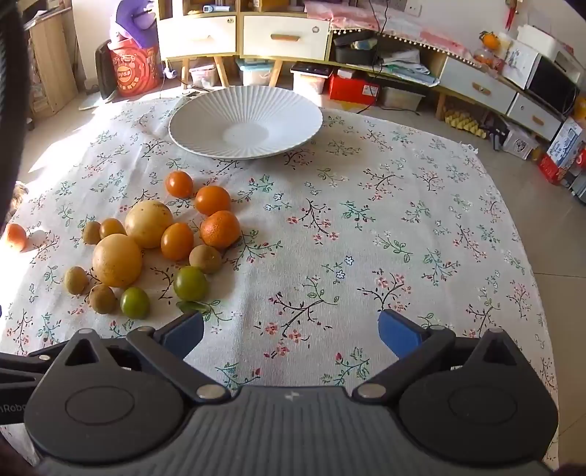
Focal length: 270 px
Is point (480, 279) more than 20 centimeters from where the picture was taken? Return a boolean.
true
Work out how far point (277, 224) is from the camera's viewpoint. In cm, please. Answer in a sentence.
The range from the camera to point (277, 224) is 27 centimeters.
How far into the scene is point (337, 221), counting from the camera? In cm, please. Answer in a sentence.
Relative to the camera, point (337, 221) sits at a depth of 29 centimeters.
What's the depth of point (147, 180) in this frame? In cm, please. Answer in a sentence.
Point (147, 180) appears at a camera distance of 30 centimeters.
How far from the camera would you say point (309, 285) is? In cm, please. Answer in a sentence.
The range from the camera to point (309, 285) is 24 centimeters.
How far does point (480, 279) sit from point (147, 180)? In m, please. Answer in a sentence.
The direct distance between point (147, 180) and point (480, 279) works out to 0.42 meters.
